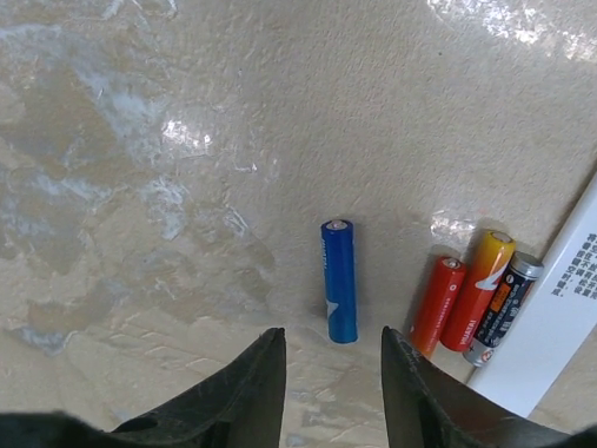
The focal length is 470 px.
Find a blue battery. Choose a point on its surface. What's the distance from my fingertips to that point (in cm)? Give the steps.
Where the fingertips would meet: pixel (332, 339), depth ≈ 14.9 cm
Blue battery: pixel (336, 231), depth ≈ 14.4 cm
Forward = object depth - fingertip depth = 14.4 - 14.9 = -0.5 cm
Right of the fingertips ≈ 0.1 cm
Down from the fingertips ≈ -3.4 cm
Distance = √(forward² + right² + down²) = √((-0.5)² + 0.1² + (-3.4)²) = 3.4 cm
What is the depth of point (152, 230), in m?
0.156
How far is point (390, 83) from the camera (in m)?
0.129
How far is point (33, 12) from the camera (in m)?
0.125
